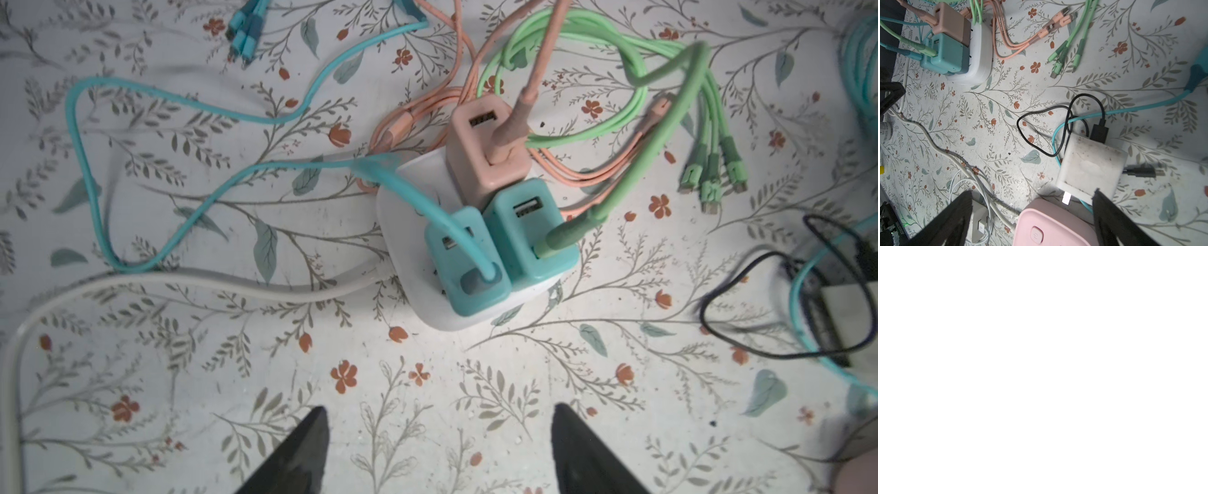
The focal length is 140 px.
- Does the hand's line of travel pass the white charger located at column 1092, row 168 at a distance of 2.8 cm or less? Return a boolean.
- false
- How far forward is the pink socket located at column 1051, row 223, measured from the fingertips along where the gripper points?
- 2.8 cm
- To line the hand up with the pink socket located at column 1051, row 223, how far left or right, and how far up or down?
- 2.3 cm to the right / 8.0 cm down
